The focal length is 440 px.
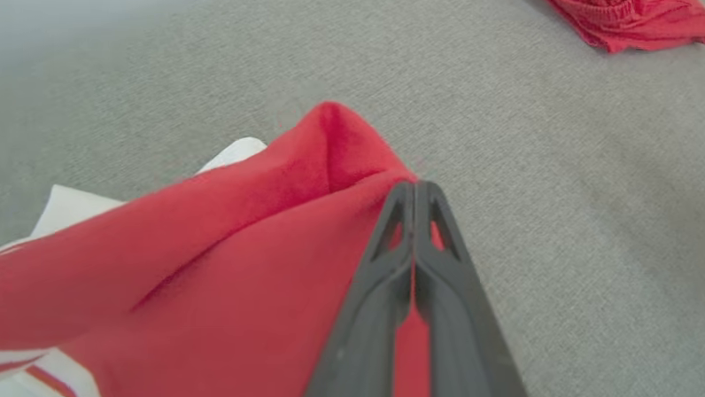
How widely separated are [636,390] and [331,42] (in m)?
0.30

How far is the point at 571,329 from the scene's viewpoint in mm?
251

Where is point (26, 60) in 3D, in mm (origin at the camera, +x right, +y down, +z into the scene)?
(-298, -126, 414)

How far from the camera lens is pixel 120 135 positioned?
0.27 m

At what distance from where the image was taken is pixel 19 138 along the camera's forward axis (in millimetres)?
267

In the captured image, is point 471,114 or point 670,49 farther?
point 670,49

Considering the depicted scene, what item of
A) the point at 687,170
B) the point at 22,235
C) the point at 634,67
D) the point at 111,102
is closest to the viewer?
the point at 22,235

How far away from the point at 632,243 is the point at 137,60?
1.169 feet

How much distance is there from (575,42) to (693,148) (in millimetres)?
131

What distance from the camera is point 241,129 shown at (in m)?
0.28

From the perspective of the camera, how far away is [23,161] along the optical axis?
10.22 inches

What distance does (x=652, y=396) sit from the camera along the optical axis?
24.9 centimetres

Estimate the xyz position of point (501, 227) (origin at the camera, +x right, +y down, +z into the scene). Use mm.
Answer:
(93, 18, 267)

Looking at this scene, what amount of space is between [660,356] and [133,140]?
0.34 m

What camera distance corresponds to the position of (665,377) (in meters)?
0.25

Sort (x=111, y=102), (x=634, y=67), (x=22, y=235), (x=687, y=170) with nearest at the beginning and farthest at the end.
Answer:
(x=22, y=235)
(x=111, y=102)
(x=687, y=170)
(x=634, y=67)

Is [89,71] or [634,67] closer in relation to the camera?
[89,71]

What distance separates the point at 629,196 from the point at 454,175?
134 mm

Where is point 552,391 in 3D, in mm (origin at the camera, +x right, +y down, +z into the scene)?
(110, 106, 238)

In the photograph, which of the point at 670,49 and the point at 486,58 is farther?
the point at 670,49

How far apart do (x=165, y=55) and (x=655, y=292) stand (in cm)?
36.5

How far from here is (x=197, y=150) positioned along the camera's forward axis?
0.878ft

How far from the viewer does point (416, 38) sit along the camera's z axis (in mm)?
326
